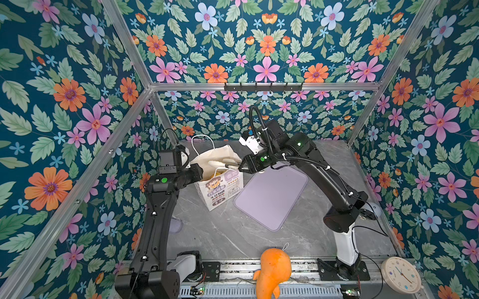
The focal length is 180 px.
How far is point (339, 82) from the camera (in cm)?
94.4
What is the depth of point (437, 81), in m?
0.673
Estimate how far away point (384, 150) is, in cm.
95.4
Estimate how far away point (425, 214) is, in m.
0.737
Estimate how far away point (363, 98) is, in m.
1.021
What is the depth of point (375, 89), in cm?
94.4
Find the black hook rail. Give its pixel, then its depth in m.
(241, 88), 0.936 m
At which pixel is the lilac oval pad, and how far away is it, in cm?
(176, 225), 85.9 cm
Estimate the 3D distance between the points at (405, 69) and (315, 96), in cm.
39.6
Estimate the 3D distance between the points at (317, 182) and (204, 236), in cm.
62.1
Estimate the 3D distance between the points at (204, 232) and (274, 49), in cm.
90.3
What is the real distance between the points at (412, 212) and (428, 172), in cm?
19.6
